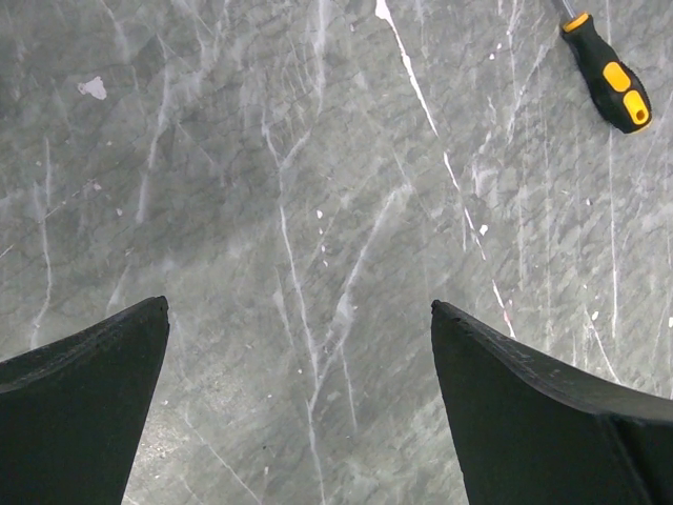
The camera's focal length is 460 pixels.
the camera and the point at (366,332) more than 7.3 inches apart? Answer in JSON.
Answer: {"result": true}
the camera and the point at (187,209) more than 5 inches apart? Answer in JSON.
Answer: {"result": true}
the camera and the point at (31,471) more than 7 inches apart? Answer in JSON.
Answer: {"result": false}
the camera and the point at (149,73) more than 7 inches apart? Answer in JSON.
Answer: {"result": true}
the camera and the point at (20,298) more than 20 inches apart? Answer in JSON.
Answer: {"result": false}
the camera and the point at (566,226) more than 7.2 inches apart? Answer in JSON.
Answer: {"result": true}
